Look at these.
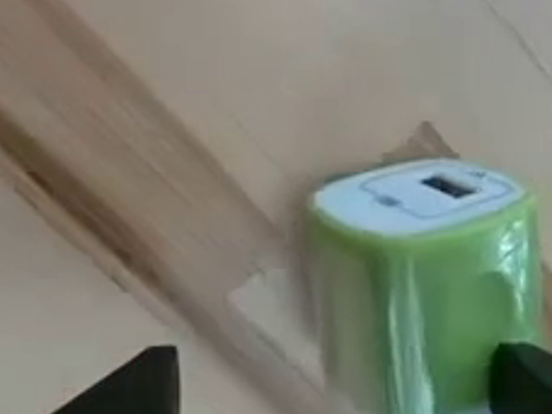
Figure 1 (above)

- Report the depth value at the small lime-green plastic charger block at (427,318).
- Around 10.7 centimetres.
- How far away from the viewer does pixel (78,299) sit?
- Around 12.7 centimetres.
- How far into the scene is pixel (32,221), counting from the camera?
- Around 12.1 centimetres.
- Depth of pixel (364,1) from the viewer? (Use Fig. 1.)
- Around 11.9 centimetres.
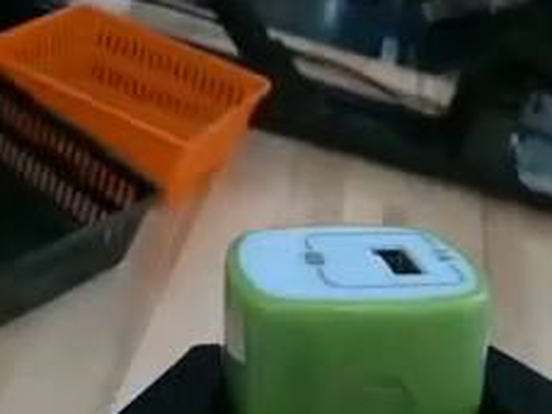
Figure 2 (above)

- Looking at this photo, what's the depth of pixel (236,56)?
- Around 63.1 centimetres.
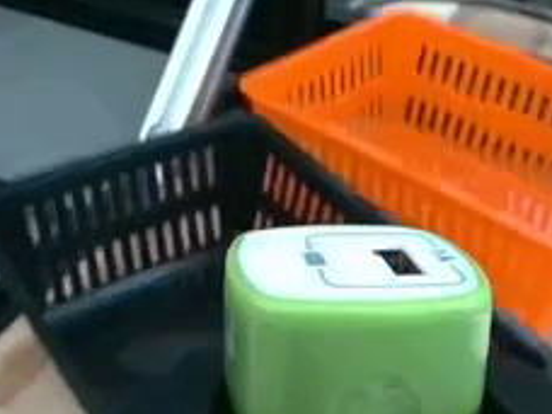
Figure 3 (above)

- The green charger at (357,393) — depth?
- Around 8.1 centimetres.
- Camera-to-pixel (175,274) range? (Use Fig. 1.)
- Around 12.9 centimetres.
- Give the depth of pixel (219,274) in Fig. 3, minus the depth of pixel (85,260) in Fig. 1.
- 17.7 centimetres.
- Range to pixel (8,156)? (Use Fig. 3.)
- Around 186.4 centimetres.
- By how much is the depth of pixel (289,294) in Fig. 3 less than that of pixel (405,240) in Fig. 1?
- 2.4 centimetres.
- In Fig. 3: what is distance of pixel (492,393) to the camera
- Around 8.7 centimetres.
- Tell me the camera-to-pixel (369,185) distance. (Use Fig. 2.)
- Around 56.3 centimetres.
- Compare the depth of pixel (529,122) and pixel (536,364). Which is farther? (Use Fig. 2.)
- Pixel (529,122).
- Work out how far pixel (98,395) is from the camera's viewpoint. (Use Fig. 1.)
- Around 8.8 centimetres.
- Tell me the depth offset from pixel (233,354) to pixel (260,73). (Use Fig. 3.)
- Around 22.9 centimetres.
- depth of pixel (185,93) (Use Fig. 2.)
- Around 54.9 centimetres.
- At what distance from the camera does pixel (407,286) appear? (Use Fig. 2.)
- Around 8.4 centimetres.
